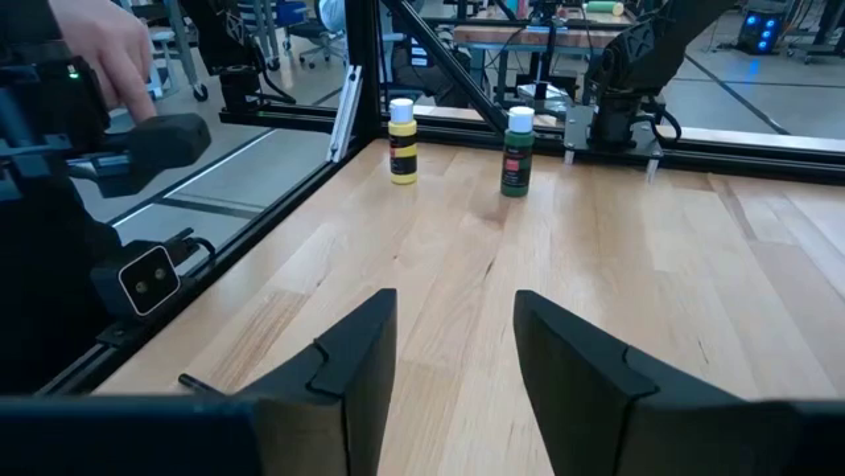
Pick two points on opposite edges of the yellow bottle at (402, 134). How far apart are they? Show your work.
True size ≈ 10.2 cm
Endpoints: (402, 98), (402, 184)
Apparent size = 184 - 98 = 86 px
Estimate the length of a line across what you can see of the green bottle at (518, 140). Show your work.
True size ≈ 10.1 cm
Endpoints: (514, 196), (522, 107)
Apparent size = √((522 - 514)² + (196 - 107)²) = 89 px
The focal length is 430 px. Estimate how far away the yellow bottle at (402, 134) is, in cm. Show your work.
Depth = focal length × true size / apparent size = 430 × 10.2 / 86 = 51.0 cm
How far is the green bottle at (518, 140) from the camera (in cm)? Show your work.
Depth = focal length × true size / apparent size = 430 × 10.1 / 89 = 48.8 cm
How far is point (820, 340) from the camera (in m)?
0.314
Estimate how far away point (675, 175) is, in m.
0.559
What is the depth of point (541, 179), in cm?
55.1
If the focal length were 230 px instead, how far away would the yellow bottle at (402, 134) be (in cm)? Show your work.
Depth = focal length × true size / apparent size = 230 × 10.2 / 86 = 27.3 cm
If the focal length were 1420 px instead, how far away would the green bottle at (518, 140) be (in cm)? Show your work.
Depth = focal length × true size / apparent size = 1420 × 10.1 / 89 = 161.1 cm
